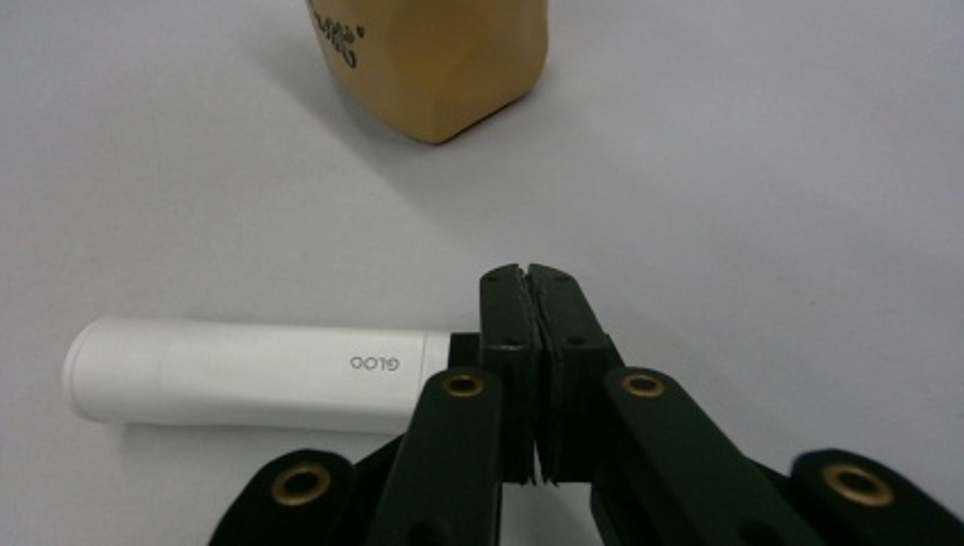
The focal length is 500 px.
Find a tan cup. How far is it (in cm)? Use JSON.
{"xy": [426, 62], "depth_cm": 13.6}
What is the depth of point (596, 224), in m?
0.144
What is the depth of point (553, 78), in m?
0.181
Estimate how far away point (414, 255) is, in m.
0.142
